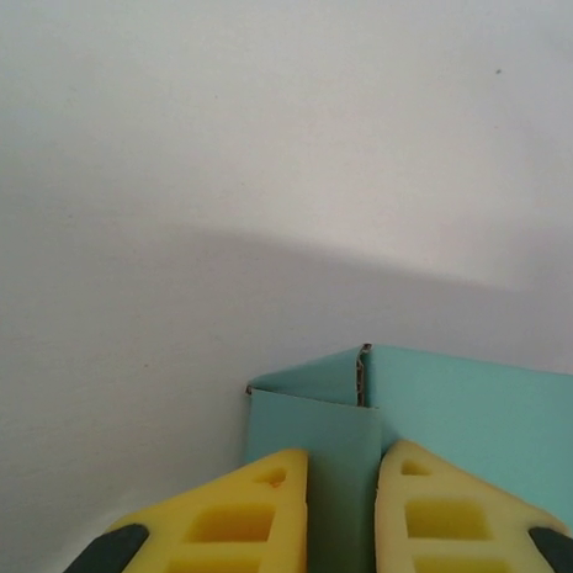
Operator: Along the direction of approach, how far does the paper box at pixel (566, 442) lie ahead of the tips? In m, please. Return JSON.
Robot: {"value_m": 0.041}
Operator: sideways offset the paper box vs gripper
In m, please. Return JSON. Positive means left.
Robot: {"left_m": -0.066}
